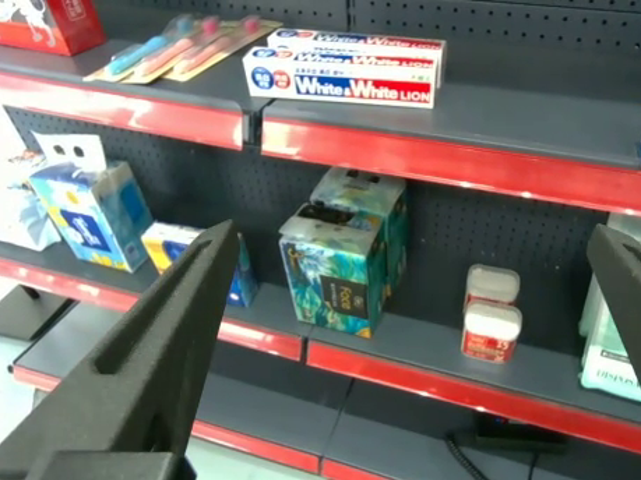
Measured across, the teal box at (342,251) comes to 0.144 metres.
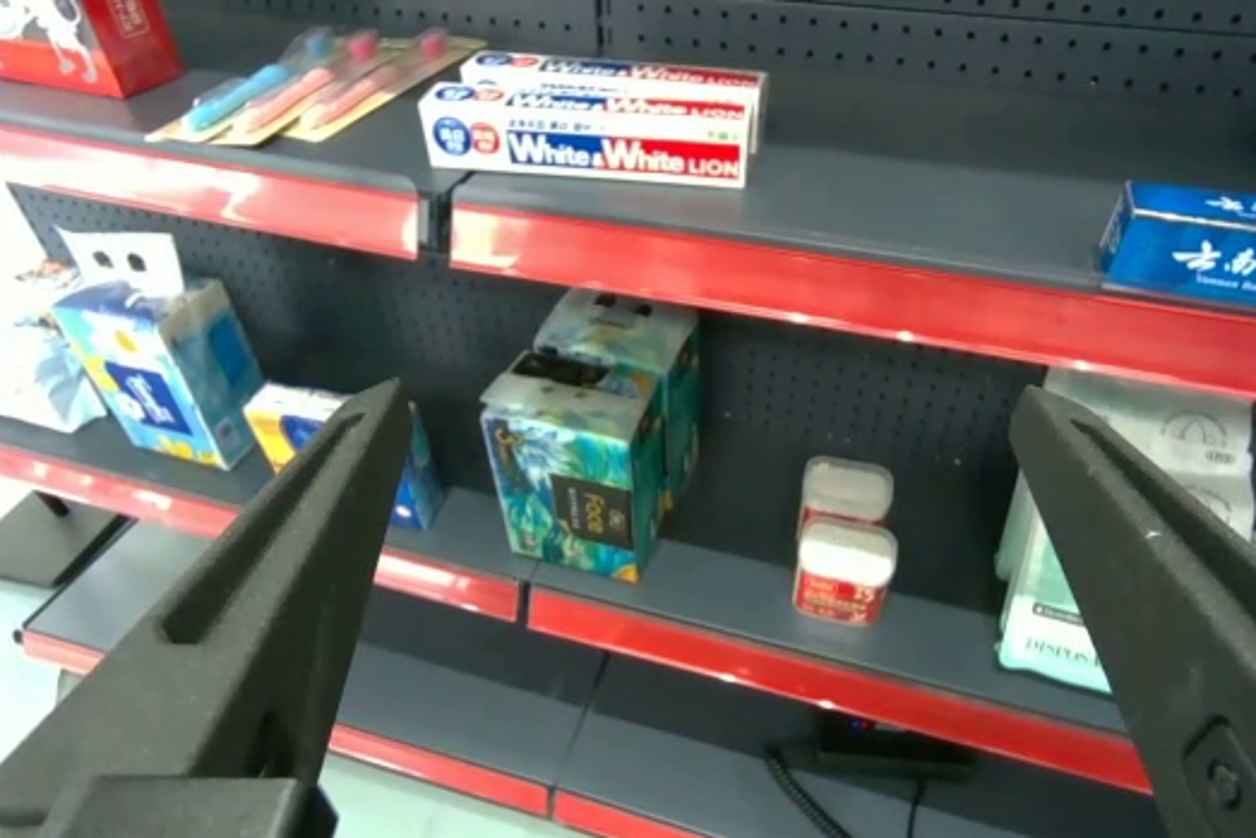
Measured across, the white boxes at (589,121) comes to 0.047 metres.
